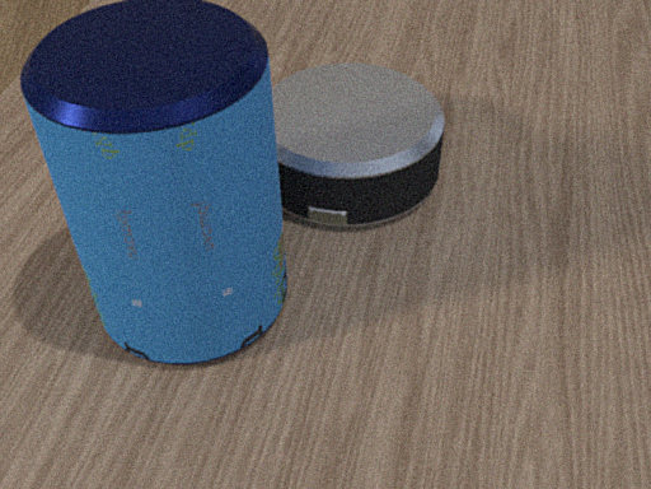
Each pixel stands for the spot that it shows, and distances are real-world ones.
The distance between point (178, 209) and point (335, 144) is 10.7 centimeters.
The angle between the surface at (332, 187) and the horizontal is 90°.
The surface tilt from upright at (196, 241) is 0°.
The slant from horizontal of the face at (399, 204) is 90°.
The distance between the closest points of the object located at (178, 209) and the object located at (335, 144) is 2.0 centimeters.
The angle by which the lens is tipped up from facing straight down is 46°.
